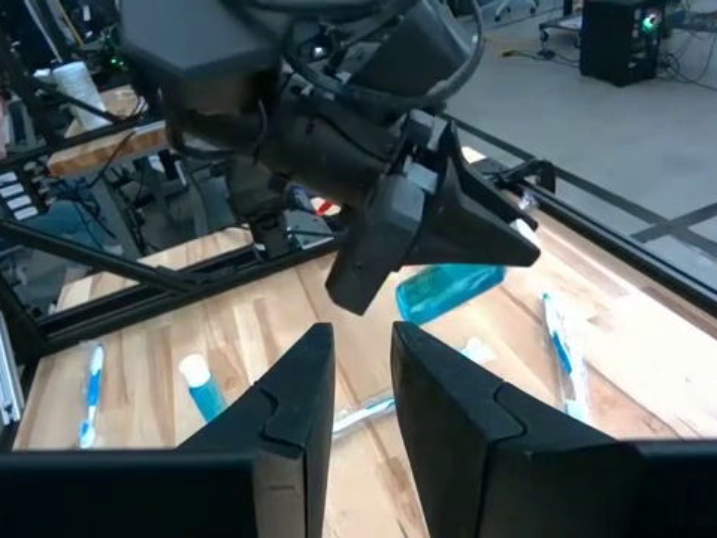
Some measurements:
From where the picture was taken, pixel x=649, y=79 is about 3.23 m away.
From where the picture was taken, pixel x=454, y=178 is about 0.24 m away.
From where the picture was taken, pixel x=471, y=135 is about 3.10 m away.
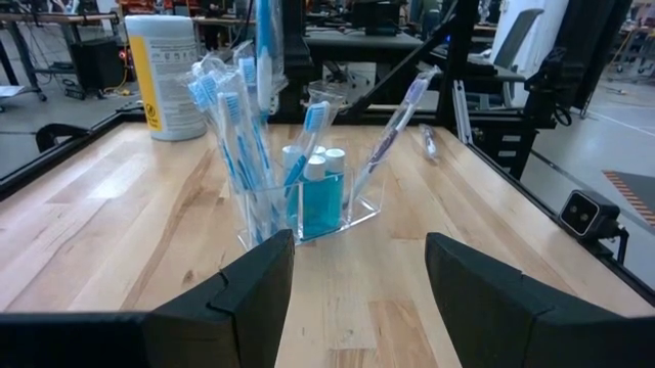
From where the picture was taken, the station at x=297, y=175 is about 0.35 m away.
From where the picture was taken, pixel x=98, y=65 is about 3.43 m away.
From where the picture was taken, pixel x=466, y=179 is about 0.54 m away.
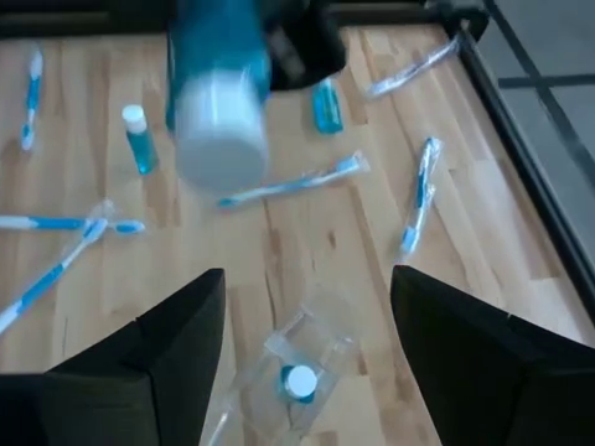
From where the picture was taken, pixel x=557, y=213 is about 0.52 m away.
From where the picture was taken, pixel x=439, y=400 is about 0.08 m away.
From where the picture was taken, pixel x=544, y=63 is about 2.02 m away.
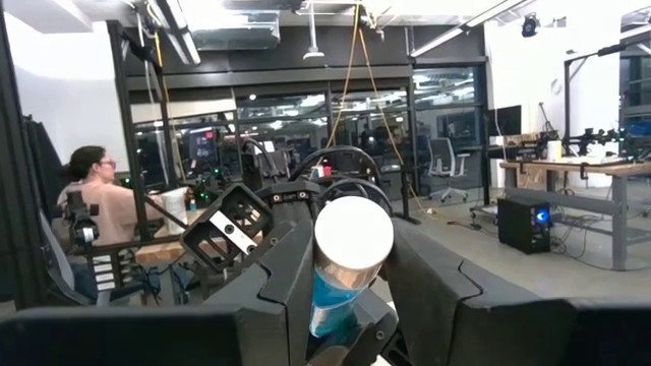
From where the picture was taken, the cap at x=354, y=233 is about 0.10 m away.
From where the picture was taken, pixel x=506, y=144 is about 3.65 m away.
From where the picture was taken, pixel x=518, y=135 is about 3.61 m away.
